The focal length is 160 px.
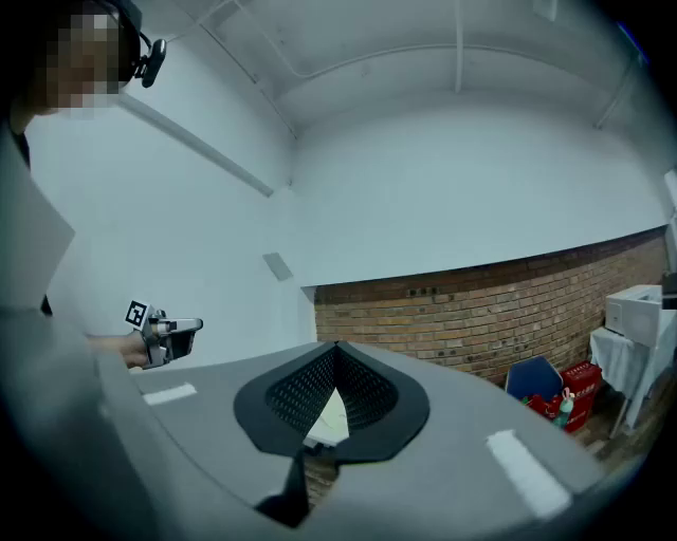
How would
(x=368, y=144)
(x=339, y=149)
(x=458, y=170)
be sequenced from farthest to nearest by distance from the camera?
(x=339, y=149) > (x=368, y=144) > (x=458, y=170)

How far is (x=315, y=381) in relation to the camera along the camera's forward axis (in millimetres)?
82

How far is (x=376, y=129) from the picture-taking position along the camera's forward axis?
1.05 meters

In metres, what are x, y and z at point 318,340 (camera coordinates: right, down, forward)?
(-0.159, 0.575, 1.168)

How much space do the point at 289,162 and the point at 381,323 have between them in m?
1.56

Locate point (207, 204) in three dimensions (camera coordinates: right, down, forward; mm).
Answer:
(-718, -340, 694)

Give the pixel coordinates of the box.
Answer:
[329,415]

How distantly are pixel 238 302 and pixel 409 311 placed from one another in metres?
1.04

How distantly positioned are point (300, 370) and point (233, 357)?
957mm

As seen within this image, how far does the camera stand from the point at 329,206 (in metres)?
1.11

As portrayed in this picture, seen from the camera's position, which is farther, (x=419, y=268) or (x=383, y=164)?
(x=383, y=164)

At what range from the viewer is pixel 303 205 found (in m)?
1.20

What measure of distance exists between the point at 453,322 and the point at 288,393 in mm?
1105

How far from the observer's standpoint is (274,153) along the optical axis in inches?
43.91

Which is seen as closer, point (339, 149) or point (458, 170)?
point (458, 170)

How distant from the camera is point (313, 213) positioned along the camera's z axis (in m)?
1.15

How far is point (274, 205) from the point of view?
1.09 meters

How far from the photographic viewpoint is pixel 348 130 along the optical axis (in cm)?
114.8
